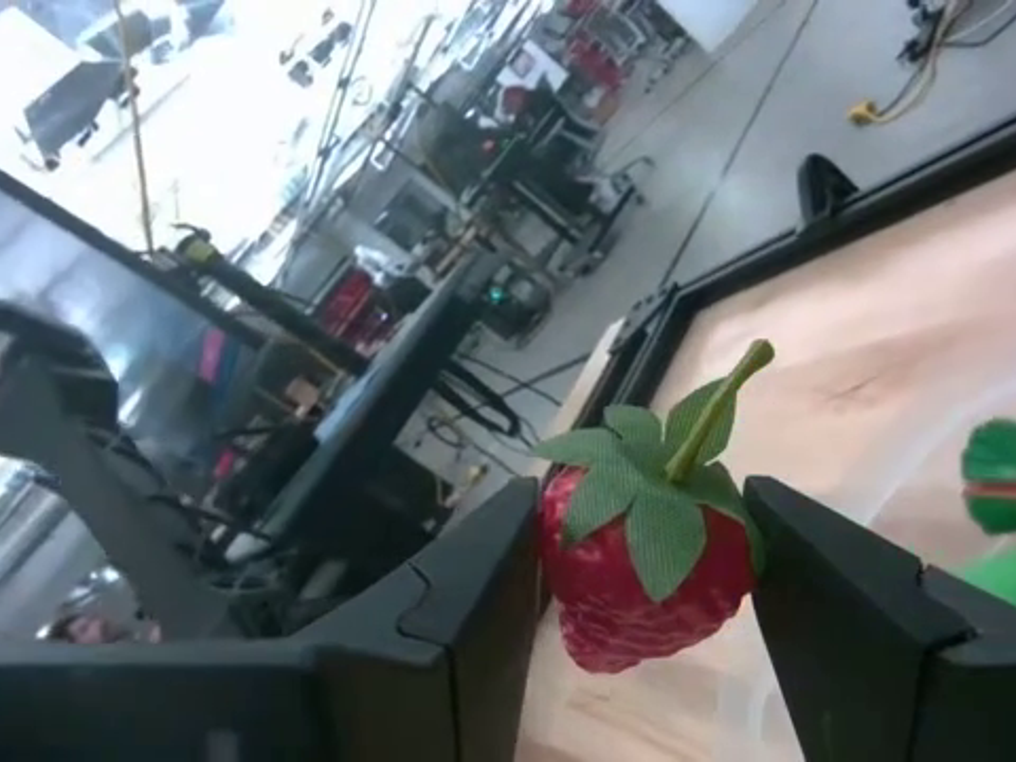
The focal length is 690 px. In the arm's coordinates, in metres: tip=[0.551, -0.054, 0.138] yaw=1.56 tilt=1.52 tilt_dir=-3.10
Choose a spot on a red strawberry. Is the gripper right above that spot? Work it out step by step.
Red strawberry: at (638, 570)
Where the gripper would land: (646, 502)
Error right in the picture ≈ 0.000 m
Error up in the picture ≈ -0.020 m
Picture right, in the arm's axes = (cos(yaw), sin(yaw)) = (cos(1.56), sin(1.56)) = (0.011, 1.000)
Picture up, in the arm's axes = (-sin(yaw), cos(yaw)) = (-1.000, 0.011)
Move = error right × picture right + error up × picture up = 0.000 × (0.011, 1.000) + (-0.020) × (-1.000, 0.011) = (0.020, 0.000) m
Goal = tip + move = (0.551, -0.054) + (0.020, 0.000) = (0.571, -0.054) m
Distance to move = √(0.020² + 0.000²) = 0.02000 m
Lined up (within 0.02 m)? 0.02000 ≥ 0.02, so no
